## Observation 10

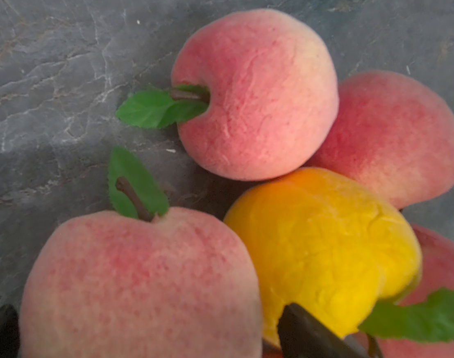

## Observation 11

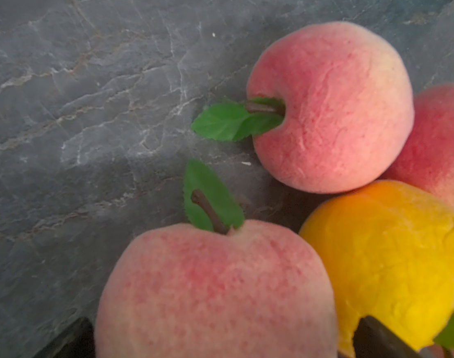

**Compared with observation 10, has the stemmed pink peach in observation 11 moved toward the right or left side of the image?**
right

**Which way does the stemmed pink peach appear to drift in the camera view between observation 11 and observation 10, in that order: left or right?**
left

